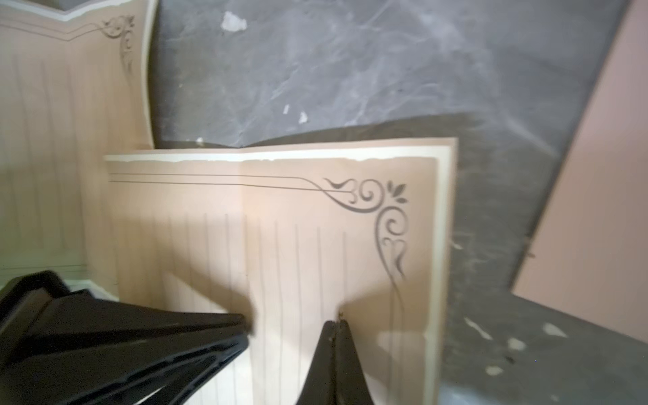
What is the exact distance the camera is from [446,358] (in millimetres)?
96

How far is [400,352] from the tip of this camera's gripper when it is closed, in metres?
0.031

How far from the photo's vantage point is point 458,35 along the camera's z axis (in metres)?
0.082

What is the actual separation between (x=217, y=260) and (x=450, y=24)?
0.146m

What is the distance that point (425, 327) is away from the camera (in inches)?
3.73

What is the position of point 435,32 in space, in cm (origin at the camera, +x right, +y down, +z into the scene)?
(3.9, -5.9, 8.5)

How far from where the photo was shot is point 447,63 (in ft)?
0.277

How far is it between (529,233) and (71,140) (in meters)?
0.286

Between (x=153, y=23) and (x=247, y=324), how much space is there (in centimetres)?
17.1

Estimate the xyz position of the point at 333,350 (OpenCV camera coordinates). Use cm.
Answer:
(0.1, 4.6, 7.7)

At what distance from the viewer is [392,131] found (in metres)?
0.093

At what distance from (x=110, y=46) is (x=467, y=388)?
0.266 m

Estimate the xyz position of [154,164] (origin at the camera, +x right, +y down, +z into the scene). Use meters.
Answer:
(-0.107, -0.022, 0.137)

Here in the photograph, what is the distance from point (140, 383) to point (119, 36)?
0.597 feet

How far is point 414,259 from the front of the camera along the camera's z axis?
0.093 metres

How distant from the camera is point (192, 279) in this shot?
135mm

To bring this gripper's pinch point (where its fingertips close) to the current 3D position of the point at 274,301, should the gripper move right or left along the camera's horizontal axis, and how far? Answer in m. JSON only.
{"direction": "left", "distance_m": 0.030}

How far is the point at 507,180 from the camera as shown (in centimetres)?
8.2

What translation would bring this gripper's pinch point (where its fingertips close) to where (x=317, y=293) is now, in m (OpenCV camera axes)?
(-0.007, -0.011, 0.013)

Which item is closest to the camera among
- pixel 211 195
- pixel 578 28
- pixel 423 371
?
pixel 578 28

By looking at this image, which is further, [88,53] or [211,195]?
[88,53]

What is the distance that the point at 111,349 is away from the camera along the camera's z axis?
7.4 centimetres

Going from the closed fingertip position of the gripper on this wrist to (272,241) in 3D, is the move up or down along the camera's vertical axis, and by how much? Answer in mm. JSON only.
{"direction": "up", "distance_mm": 33}

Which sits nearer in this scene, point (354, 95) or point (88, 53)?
point (354, 95)

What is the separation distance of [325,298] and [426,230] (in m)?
0.054

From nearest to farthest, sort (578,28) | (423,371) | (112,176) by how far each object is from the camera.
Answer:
(578,28) → (423,371) → (112,176)
